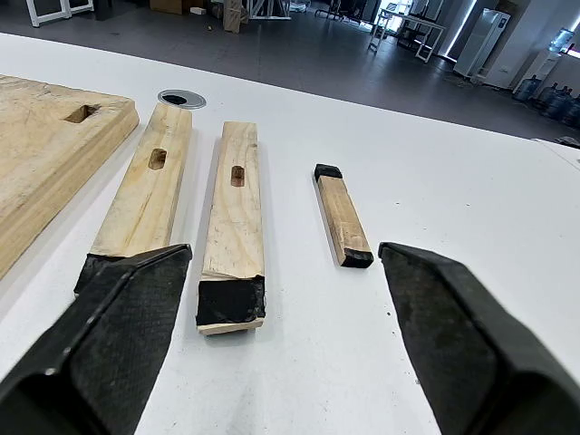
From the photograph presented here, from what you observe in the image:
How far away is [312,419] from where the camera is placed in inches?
5.33

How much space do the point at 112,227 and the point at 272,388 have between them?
0.421ft

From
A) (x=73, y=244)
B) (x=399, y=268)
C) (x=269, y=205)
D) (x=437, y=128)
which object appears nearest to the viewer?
(x=399, y=268)

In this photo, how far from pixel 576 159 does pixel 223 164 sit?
2.208ft

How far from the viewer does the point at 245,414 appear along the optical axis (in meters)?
0.131

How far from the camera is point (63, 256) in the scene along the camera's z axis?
167mm

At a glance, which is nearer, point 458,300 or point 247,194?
point 458,300

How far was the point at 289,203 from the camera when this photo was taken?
0.249 metres

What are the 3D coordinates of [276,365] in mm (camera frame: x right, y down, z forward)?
(-6, 71, 150)

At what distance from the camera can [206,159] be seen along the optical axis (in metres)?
0.268

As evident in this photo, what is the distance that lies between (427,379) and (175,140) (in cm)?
25.1

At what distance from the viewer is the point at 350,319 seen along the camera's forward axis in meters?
0.179

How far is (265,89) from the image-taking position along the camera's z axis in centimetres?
43.3

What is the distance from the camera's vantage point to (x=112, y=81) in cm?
34.3

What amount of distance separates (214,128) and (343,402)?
29.3 cm

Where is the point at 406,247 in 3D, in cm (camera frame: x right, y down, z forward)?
(3.9, 0.4, 9.1)

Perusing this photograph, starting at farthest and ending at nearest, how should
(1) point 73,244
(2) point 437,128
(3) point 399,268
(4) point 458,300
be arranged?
(2) point 437,128 > (1) point 73,244 > (3) point 399,268 > (4) point 458,300

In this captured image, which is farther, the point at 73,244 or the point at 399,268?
the point at 73,244

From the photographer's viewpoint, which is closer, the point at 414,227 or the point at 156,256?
the point at 156,256

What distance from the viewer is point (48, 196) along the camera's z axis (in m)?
0.177

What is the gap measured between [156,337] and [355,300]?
0.466 ft

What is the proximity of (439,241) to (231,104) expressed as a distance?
0.989ft

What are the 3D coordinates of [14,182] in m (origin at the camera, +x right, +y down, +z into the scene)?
(-0.166, -0.031, 0.165)
